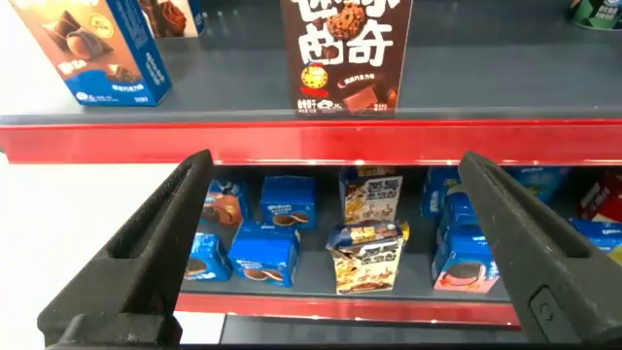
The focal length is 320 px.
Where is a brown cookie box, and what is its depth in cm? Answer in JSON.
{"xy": [346, 53], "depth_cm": 24.0}
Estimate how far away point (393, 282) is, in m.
0.551
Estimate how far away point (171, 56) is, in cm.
37.4
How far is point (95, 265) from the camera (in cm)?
7.5
